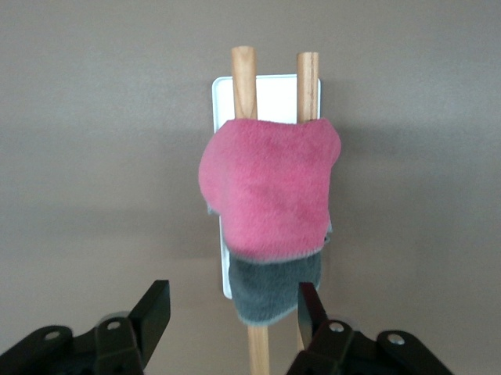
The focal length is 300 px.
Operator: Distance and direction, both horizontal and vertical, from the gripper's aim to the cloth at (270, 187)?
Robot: Right by 2.1 centimetres and up by 6.2 centimetres.
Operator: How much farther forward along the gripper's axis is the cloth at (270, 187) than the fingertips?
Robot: 3.1 centimetres.
